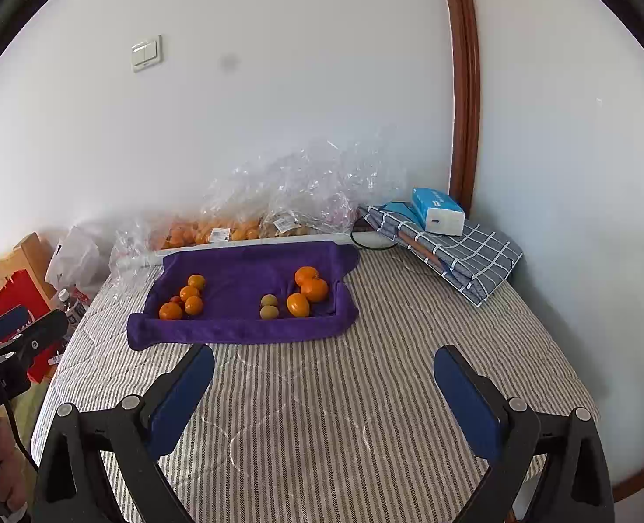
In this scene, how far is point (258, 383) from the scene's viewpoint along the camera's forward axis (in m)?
0.318

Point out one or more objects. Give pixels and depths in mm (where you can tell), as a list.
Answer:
- purple towel [231, 329]: 360 mm
- folded checked cloth [463, 252]
- blue box [437, 210]: 511 mm

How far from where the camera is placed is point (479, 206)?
649mm

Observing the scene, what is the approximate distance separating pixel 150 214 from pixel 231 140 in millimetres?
319

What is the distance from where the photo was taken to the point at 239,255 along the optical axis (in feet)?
1.733

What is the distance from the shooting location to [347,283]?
0.478m

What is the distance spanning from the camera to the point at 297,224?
60.7 centimetres

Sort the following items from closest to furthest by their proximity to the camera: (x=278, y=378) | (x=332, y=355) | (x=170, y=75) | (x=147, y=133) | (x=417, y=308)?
(x=278, y=378)
(x=332, y=355)
(x=417, y=308)
(x=170, y=75)
(x=147, y=133)

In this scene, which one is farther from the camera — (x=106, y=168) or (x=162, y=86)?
(x=106, y=168)

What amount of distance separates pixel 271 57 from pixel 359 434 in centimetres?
72.6

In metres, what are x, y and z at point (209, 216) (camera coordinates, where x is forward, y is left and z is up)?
(0.634, 0.283, 0.115)

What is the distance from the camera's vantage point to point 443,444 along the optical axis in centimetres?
22.5

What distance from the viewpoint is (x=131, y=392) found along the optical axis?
288 mm

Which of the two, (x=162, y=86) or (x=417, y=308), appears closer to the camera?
(x=417, y=308)

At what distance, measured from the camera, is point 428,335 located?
0.365 m

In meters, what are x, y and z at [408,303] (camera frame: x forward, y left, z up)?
(0.422, -0.142, -0.068)

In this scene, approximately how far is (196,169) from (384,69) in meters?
0.535

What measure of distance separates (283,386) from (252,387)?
42 mm
